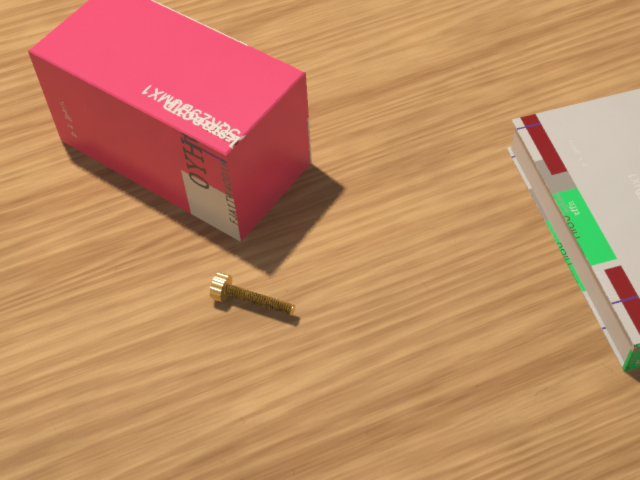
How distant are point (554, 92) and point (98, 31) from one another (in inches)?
10.32

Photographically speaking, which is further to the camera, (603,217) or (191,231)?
(191,231)

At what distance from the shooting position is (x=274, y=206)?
0.543 meters

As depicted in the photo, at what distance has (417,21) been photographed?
0.625 m

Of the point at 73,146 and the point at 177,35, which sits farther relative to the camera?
the point at 73,146

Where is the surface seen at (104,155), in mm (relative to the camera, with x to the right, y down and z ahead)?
(-120, -47, 555)

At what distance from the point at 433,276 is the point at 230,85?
0.464 ft

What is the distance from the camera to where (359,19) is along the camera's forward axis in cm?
62.8

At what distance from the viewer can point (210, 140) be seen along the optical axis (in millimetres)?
477

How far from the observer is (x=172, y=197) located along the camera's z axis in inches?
21.28

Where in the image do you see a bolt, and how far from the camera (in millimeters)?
(227,288), 502 millimeters

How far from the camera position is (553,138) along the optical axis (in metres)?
0.533

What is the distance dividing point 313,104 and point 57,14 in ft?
0.608

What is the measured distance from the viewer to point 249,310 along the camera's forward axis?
0.505 metres

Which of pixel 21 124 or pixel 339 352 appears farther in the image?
pixel 21 124

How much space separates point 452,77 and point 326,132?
0.086 metres

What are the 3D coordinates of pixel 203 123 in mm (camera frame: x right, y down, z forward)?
(-56, -56, 484)

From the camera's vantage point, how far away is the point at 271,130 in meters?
0.500
